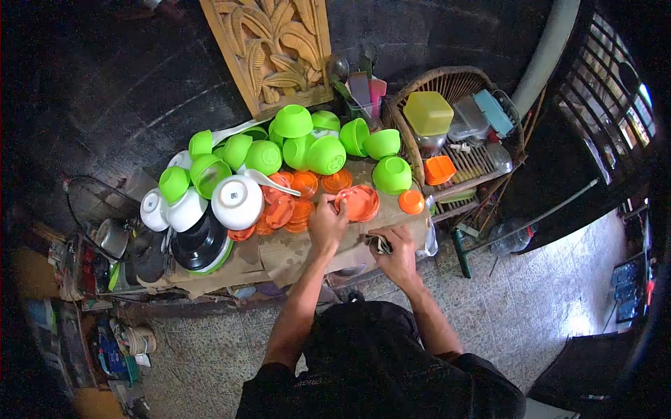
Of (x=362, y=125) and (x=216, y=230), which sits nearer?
(x=216, y=230)

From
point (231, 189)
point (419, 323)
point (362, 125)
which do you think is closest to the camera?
point (419, 323)

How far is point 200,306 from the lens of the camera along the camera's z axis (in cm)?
128.5

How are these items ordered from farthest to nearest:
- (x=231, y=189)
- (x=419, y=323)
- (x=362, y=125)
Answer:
(x=362, y=125)
(x=231, y=189)
(x=419, y=323)

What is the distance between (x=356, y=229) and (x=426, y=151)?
37.7cm

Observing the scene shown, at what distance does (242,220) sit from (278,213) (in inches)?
3.84

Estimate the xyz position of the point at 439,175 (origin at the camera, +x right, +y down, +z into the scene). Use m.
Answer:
(0.299, -0.097, 0.574)

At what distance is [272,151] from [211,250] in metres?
0.320

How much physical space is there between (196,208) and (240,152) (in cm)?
19.8

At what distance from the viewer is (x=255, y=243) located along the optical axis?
0.528m

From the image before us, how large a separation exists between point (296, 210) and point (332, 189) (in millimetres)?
112

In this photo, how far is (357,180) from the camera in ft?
1.938

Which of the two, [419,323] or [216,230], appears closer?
[419,323]

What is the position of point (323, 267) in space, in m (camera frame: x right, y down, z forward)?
(-0.030, 0.123, 0.434)

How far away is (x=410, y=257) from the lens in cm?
42.1

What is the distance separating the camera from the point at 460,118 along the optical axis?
64.3 centimetres

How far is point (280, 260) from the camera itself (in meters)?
0.514

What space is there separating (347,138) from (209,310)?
1.591 meters

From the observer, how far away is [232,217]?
0.502 meters

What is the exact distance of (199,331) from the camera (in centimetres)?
124.4

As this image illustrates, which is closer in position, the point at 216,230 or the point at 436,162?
the point at 216,230

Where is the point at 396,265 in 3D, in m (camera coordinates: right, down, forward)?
(0.120, 0.117, 0.415)

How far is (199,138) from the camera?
0.505m
